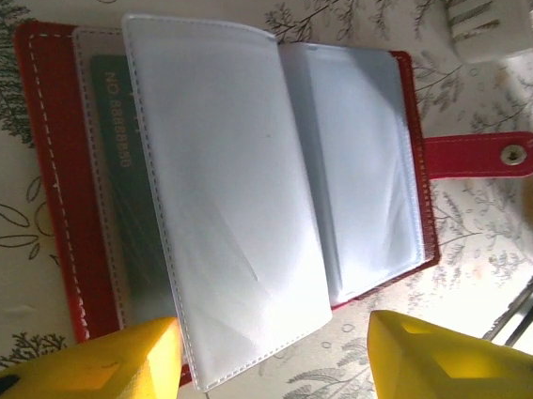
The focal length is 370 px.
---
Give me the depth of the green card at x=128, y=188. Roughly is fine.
Roughly 10 cm from the viewpoint.

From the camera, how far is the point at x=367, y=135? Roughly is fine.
The camera is 15 cm from the point at x=367, y=135.

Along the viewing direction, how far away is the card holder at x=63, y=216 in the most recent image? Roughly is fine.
Depth: 9 cm.

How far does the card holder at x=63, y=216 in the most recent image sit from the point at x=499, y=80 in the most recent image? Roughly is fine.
27 cm or so.

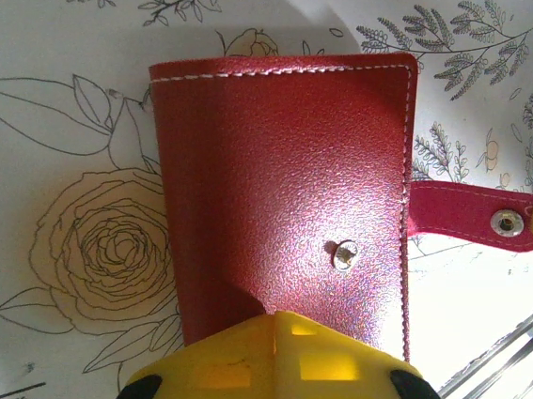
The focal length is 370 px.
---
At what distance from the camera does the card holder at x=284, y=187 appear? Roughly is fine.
About 9 cm.

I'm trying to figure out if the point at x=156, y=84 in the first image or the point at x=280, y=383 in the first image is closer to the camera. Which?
the point at x=156, y=84 in the first image

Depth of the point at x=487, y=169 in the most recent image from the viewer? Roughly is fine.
The point at x=487, y=169 in the most recent image sits about 16 cm away.

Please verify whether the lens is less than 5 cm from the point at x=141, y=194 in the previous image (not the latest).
nope

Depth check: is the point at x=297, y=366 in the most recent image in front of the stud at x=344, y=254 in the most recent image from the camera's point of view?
yep

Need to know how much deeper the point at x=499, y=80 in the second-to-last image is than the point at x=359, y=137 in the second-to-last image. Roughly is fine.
Around 9 cm, I think.

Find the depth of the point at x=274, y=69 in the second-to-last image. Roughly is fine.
That's 12 cm.

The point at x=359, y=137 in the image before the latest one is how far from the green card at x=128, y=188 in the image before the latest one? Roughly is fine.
9 cm

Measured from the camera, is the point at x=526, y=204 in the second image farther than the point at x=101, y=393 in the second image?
yep

